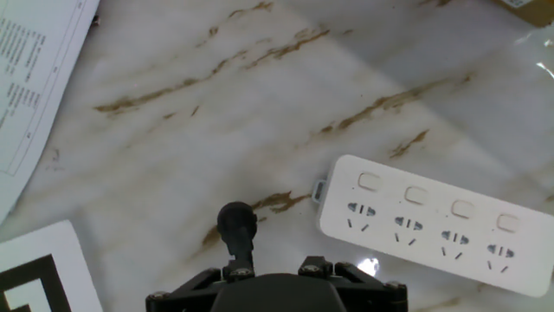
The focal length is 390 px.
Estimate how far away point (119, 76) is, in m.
0.365
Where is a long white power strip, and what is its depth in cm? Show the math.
Location: (472, 235)
Endpoints: (427, 265), (451, 186)
Size in pixels = sqrt((451 - 427)**2 + (265 - 186)**2) = 83 px
Real size ~ 7.2 cm
Depth = focal length * real size / size in pixels = 390 * 7.2 / 83 = 33.8 cm
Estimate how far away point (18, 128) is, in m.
0.354
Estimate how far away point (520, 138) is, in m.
0.376
